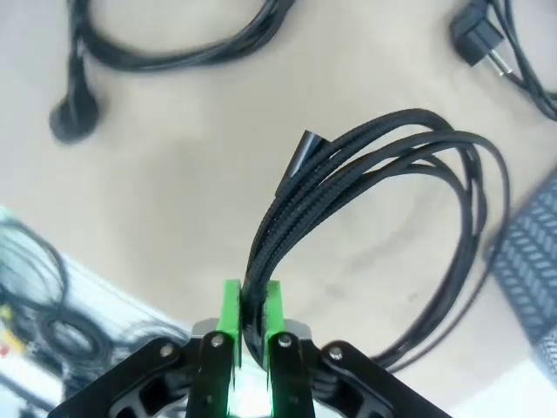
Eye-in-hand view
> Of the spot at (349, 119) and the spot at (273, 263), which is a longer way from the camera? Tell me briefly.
the spot at (349, 119)
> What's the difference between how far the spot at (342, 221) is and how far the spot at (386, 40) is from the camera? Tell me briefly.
Estimated 2.9 in.
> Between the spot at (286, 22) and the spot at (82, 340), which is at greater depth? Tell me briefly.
The spot at (82, 340), by depth.
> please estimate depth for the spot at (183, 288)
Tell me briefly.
Maybe 11.8 in.
